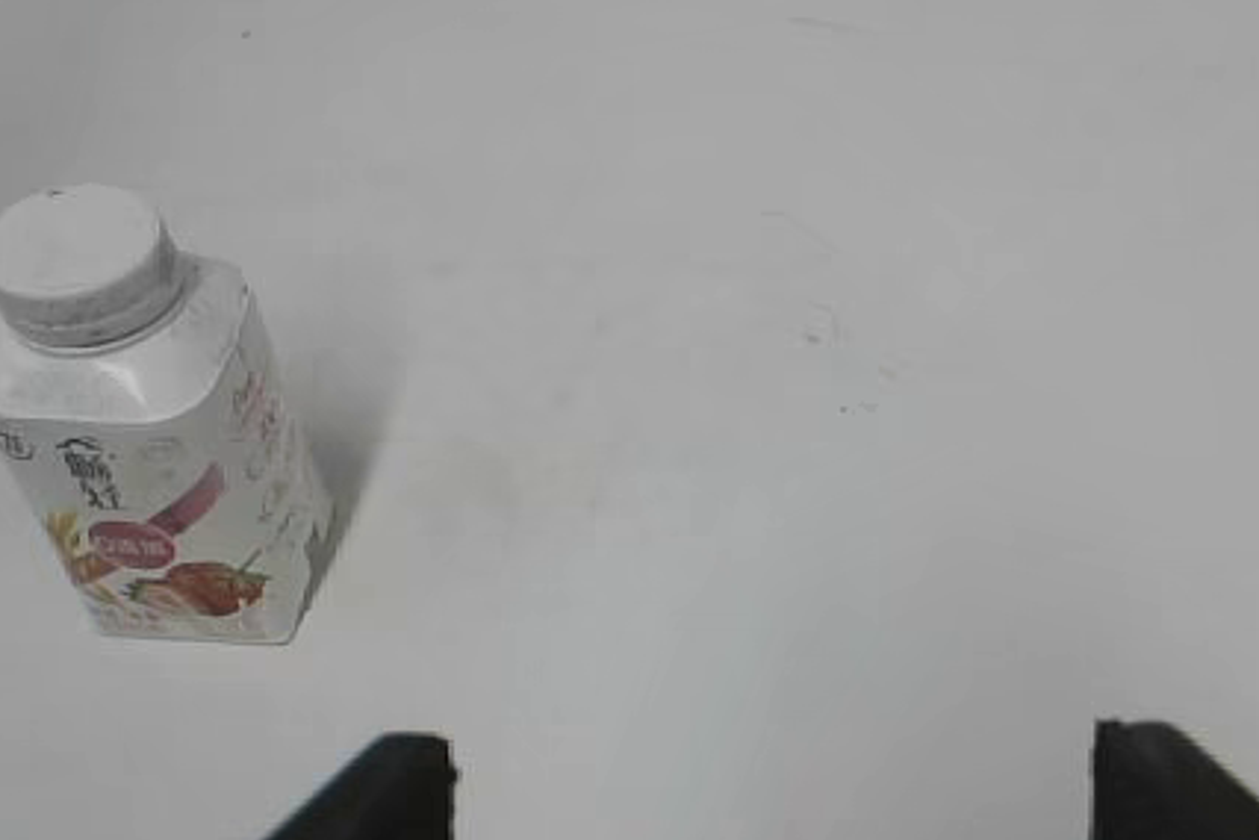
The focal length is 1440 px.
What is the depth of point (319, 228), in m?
0.501
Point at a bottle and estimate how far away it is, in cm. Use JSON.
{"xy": [125, 378], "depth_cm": 31.5}
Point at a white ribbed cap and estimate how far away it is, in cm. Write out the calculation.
Position in the image: (81, 260)
Endpoints: (56, 190), (107, 341)
Span in pixels = √((107 - 56)² + (341 - 190)²) = 159 px
Physical span ≈ 3.6 cm
Distance from the camera = focal length × physical span / span in pixels = 1440 × 3.6 / 159 = 32.6 cm
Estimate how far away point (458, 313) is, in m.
0.477
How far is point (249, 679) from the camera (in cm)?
39.1
